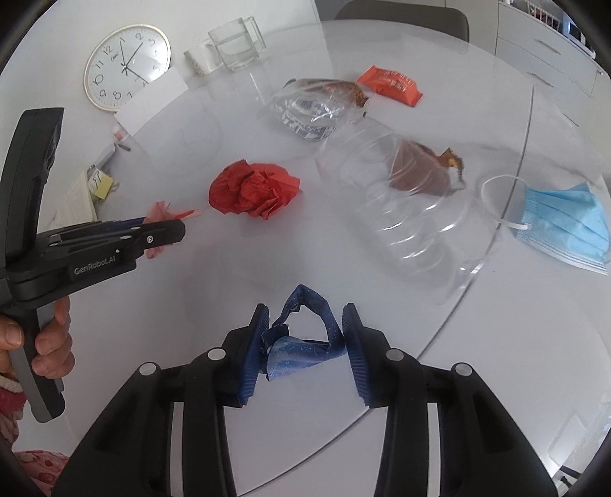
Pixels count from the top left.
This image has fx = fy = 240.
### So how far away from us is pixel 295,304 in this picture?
Depth: 11.5cm.

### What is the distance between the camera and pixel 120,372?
17.4cm or so.

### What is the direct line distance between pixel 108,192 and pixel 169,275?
Around 32.2cm.

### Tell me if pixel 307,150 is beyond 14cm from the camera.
Yes.

